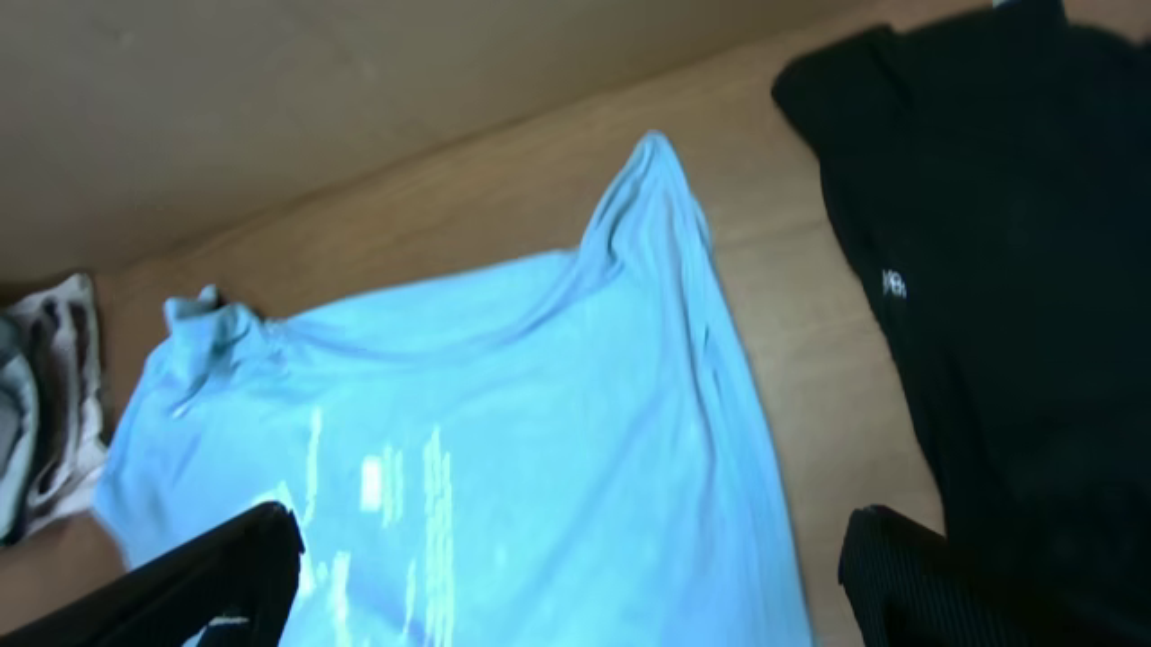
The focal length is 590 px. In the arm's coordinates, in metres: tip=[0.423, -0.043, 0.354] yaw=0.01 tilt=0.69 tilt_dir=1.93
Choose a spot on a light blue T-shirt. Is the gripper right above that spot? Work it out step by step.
Light blue T-shirt: pixel (493, 419)
Where the gripper would land: (702, 465)
Gap right in the image ~ -0.170 m
Gap up in the image ~ 0.034 m
Image right, in the arm's axes = (cos(yaw), sin(yaw)) = (cos(0.01), sin(0.01)) = (1.000, 0.010)
Image up, in the arm's axes = (-sin(yaw), cos(yaw)) = (-0.010, 1.000)
Move = gap right * image right + gap up * image up = -0.170 * (1.000, 0.010) + 0.034 * (-0.010, 1.000) = (-0.170, 0.032) m
Target = tip + move = (0.423, -0.043) + (-0.170, 0.032) = (0.253, -0.011) m
Distance to move = sqrt((-0.170)**2 + 0.032**2) = 0.173 m
Lined up (within 0.02 m)? 0.173 >= 0.02, so no
